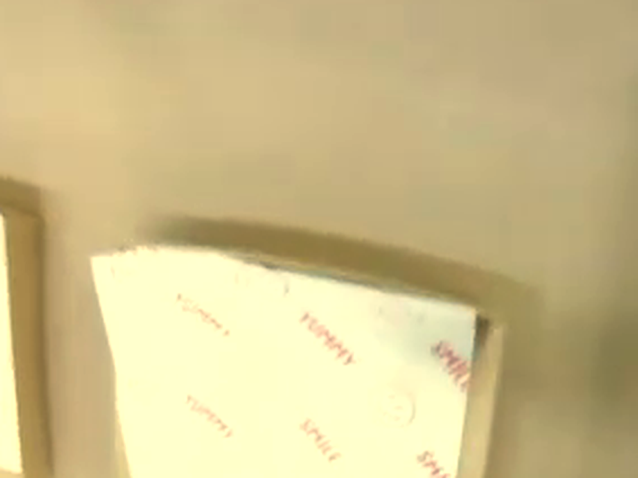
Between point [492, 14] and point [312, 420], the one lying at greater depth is point [312, 420].
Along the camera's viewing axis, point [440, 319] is 10.3 inches out.
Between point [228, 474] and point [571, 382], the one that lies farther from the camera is point [228, 474].
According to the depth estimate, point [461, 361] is 10.5 inches from the camera.
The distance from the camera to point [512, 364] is 10.4 inches.
